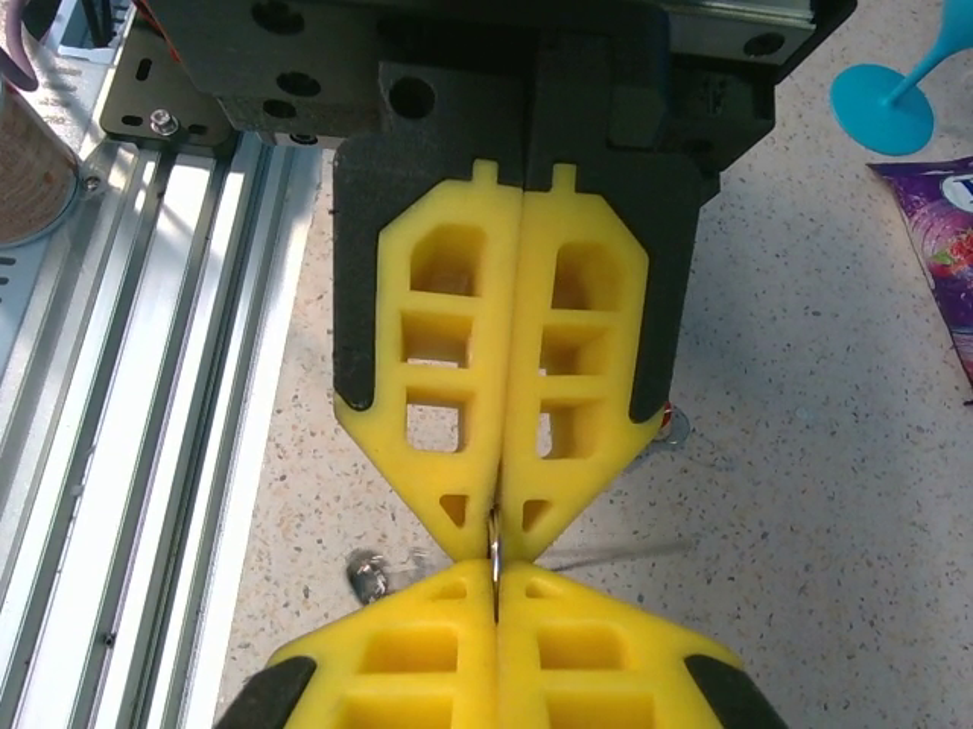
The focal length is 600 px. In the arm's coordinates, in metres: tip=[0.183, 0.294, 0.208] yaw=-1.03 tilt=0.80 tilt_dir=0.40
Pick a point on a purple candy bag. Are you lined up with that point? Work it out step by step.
Purple candy bag: pixel (934, 190)
Going straight down, the gripper lands at: (434, 579)
Error right in the picture ≈ 0.297 m
Error up in the picture ≈ 0.223 m
Picture right, in the arm's axes = (cos(yaw), sin(yaw)) = (cos(-1.03), sin(-1.03)) = (0.515, -0.857)
Picture up, in the arm's axes = (-sin(yaw), cos(yaw)) = (0.857, 0.515)
Move = error right · picture right + error up · picture up = 0.297 · (0.515, -0.857) + 0.223 · (0.857, 0.515) = (0.344, -0.140) m
New position = tip + move = (0.183, 0.294) + (0.344, -0.140) = (0.527, 0.154) m
Length of the move = √(0.344² + (-0.140)²) = 0.371 m
Lined up (within 0.02 m)? 0.371 ≥ 0.02, so no
